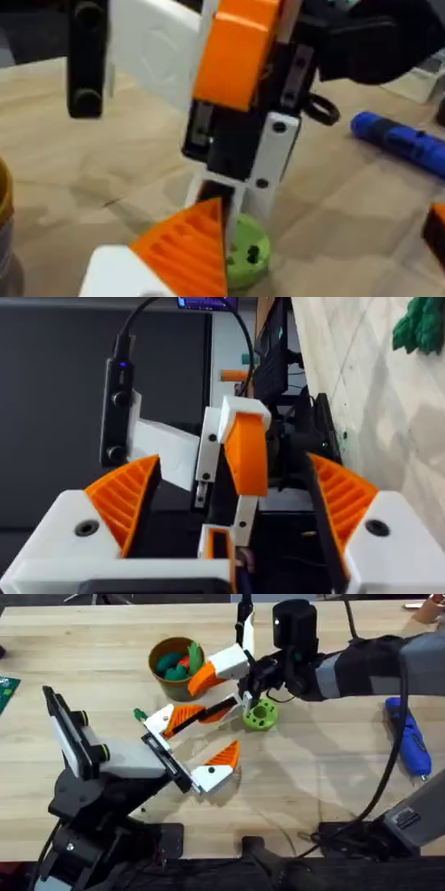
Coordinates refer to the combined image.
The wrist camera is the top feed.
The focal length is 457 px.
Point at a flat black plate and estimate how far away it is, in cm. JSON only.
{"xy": [87, 37], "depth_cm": 24.0}
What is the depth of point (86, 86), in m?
0.261
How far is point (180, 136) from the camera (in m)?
0.547
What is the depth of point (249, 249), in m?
0.378
